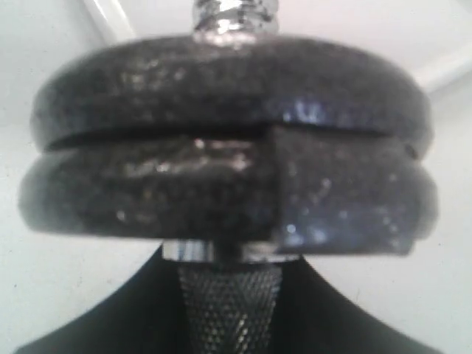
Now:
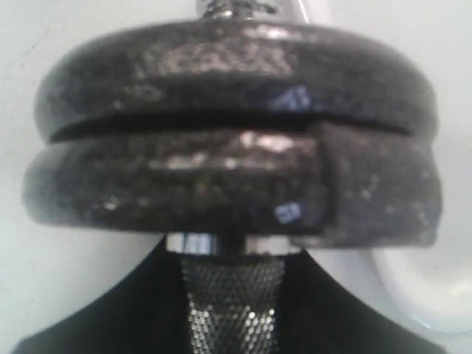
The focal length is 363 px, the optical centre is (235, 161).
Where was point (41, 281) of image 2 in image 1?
out of view
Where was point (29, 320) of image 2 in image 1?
out of view
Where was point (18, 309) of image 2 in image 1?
out of view
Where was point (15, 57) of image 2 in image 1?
out of view
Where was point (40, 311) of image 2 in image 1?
out of view
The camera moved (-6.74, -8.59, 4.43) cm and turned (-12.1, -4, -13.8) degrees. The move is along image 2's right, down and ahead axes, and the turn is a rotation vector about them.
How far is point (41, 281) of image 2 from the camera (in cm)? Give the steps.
Same point in image 1: out of view, so can't triangulate
Depth ≈ 12.5 cm
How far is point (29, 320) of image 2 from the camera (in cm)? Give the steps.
Same point in image 1: out of view, so can't triangulate
Depth ≈ 12.2 cm
